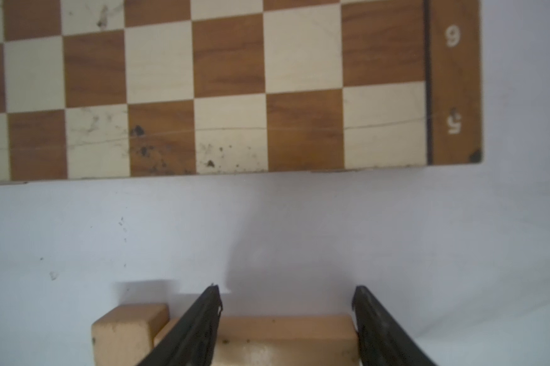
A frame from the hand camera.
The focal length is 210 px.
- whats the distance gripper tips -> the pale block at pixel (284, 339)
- It's 0.014 metres.
